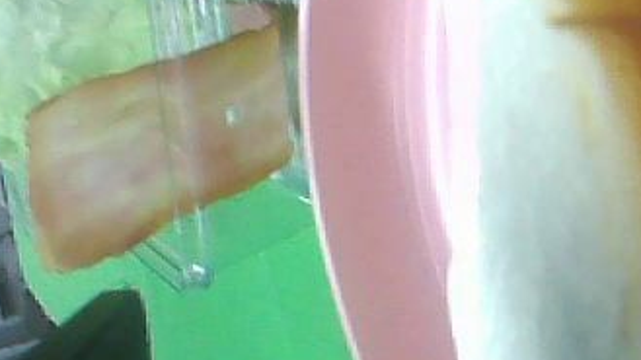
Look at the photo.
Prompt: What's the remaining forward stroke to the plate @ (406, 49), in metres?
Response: 0.110 m

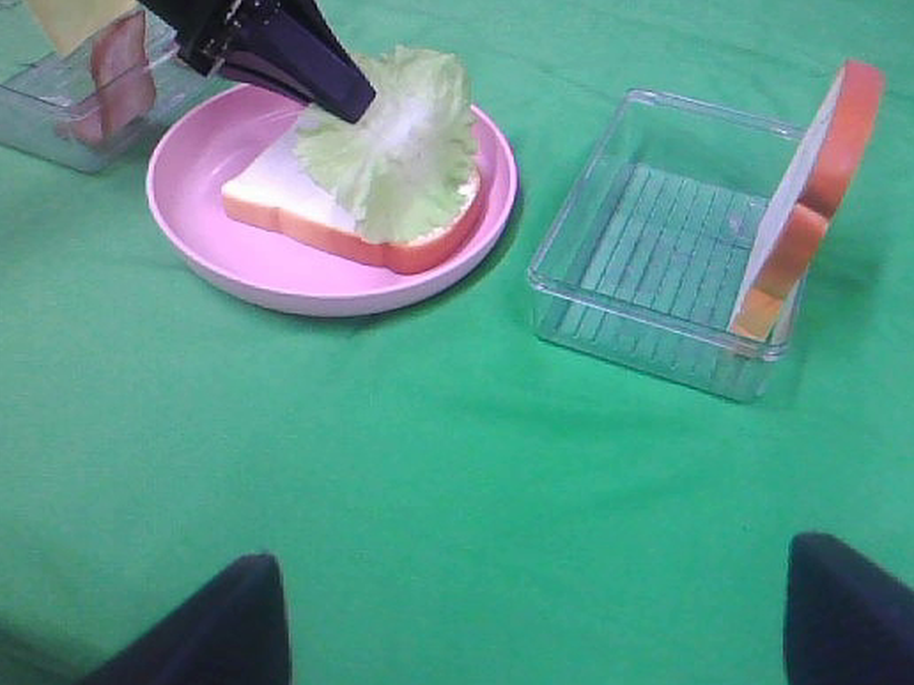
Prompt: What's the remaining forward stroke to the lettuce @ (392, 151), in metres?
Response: 0.384 m

